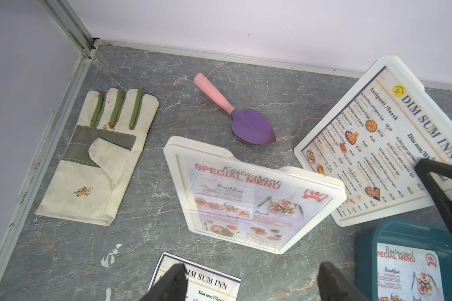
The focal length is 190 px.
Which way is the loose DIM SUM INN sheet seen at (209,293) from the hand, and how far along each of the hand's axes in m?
0.064 m to the left; 0.228 m down; 0.129 m forward
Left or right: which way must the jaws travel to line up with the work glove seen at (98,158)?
left
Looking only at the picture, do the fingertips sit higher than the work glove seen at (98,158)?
no
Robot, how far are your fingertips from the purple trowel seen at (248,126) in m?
0.340 m
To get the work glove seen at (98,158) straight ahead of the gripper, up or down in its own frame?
down
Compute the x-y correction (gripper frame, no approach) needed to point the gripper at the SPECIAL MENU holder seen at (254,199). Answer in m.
0.006 m to the right; 0.036 m down
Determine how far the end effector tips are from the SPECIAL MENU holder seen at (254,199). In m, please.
0.114 m
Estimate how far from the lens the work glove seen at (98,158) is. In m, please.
0.359 m
